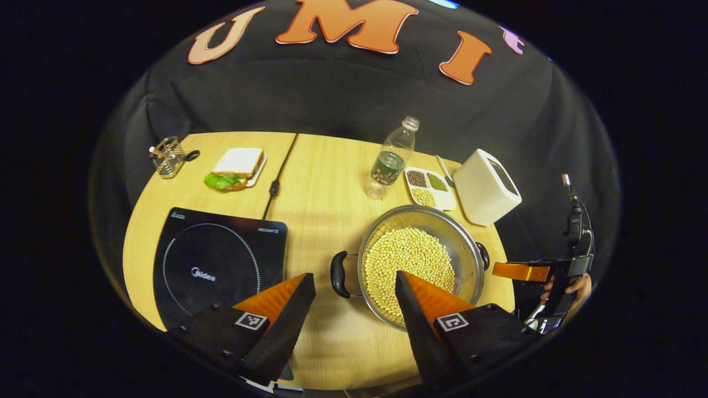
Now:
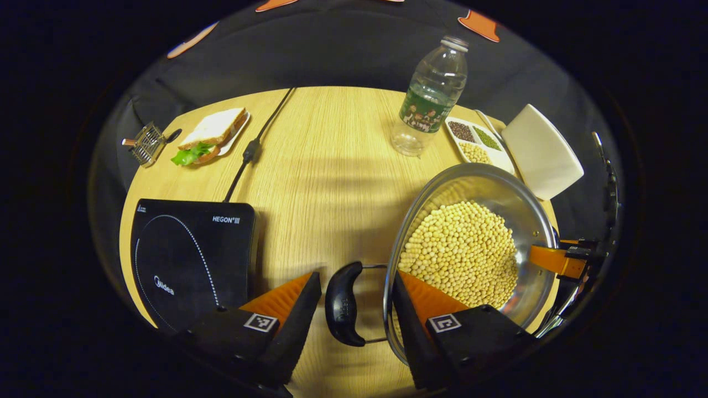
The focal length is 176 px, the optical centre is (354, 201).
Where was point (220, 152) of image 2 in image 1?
[247, 184]
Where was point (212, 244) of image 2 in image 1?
[257, 244]
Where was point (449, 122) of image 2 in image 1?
[408, 172]
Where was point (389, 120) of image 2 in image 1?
[365, 171]
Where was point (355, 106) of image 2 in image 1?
[343, 158]
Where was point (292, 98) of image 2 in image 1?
[297, 145]
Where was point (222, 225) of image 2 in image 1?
[265, 233]
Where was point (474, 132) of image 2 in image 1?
[427, 178]
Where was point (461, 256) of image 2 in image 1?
[405, 259]
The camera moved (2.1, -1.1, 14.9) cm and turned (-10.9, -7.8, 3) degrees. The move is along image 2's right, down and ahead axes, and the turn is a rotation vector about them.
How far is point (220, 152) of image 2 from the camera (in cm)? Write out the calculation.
Same point in image 1: (247, 184)
Lens distortion: too large to triangulate
Depth: about 21.9 cm
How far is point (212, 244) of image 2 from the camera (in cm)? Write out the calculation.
Same point in image 1: (257, 244)
Lens distortion: too large to triangulate
Depth: about 12.5 cm
